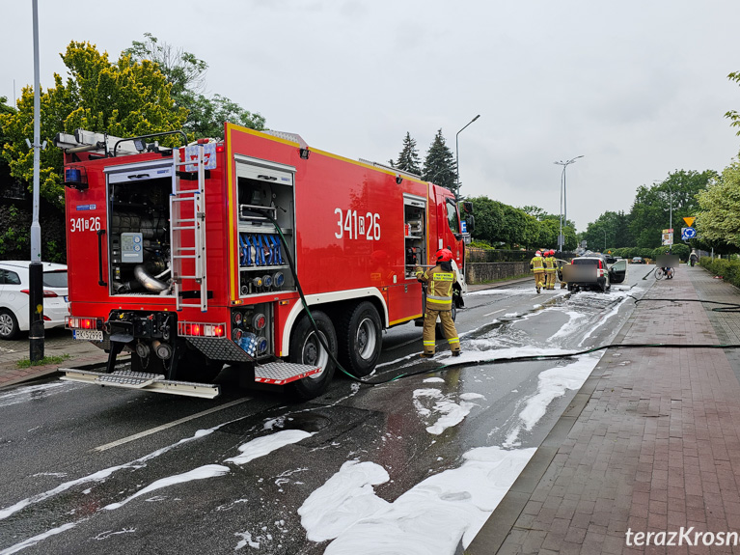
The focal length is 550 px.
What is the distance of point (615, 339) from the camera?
1077 centimetres

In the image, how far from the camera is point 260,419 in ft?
18.9

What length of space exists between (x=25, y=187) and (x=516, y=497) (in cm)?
1760

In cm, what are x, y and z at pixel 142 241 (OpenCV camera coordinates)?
(-253, -40, 607)

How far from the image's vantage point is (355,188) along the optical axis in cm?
740

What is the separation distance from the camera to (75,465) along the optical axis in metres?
4.57

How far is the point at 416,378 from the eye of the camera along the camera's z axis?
7633 mm

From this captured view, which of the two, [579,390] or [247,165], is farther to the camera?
[579,390]

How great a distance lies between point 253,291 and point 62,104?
12.8 metres

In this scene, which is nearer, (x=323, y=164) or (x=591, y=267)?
(x=323, y=164)

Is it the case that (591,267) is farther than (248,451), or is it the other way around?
(591,267)

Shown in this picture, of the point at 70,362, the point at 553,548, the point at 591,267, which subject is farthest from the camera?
the point at 591,267

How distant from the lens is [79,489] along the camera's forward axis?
4.09 metres

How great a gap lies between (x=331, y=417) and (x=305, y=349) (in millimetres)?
1017

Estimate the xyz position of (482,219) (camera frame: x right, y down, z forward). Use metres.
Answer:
(8.23, -4.22, 39.88)

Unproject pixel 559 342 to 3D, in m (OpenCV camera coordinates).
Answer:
(3.72, 1.27, 10.74)

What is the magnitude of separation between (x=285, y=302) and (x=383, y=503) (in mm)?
2772

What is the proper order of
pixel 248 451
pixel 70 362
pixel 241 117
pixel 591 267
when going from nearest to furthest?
pixel 248 451
pixel 70 362
pixel 591 267
pixel 241 117

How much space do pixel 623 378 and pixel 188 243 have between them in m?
5.69

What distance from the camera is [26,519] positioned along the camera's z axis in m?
3.63

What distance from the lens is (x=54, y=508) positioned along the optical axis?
3.80m

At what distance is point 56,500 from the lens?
3.92 metres

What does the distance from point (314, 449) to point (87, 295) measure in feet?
10.7
